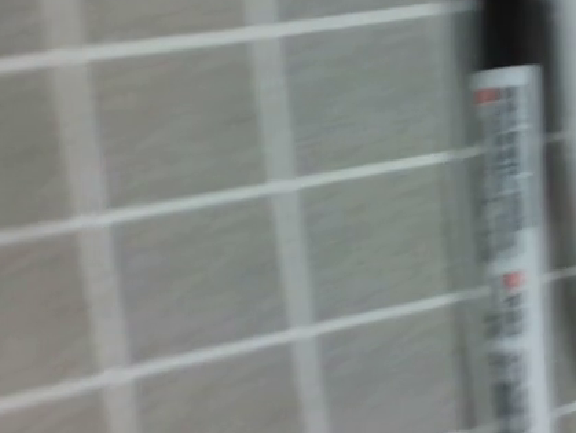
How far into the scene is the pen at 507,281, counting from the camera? 0.217 metres.
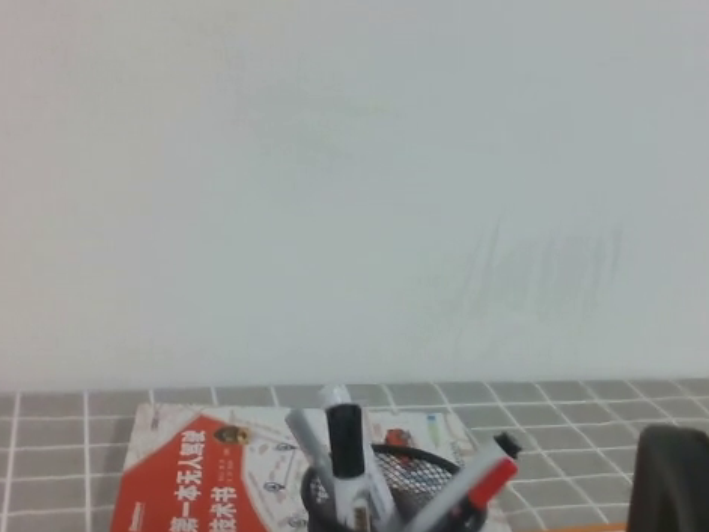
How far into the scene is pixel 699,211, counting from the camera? 0.790 metres.
